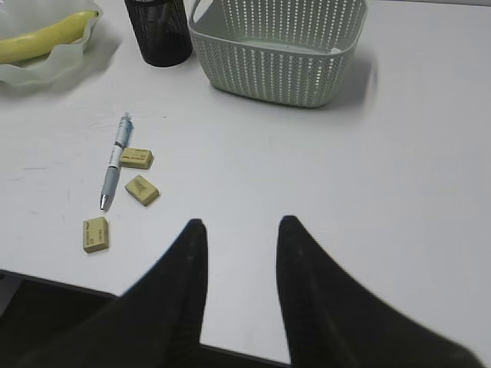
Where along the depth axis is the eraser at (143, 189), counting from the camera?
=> Approximately 400 millimeters.
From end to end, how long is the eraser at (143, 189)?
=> About 35 millimeters, I think.
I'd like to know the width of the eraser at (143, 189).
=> 22 millimeters wide.
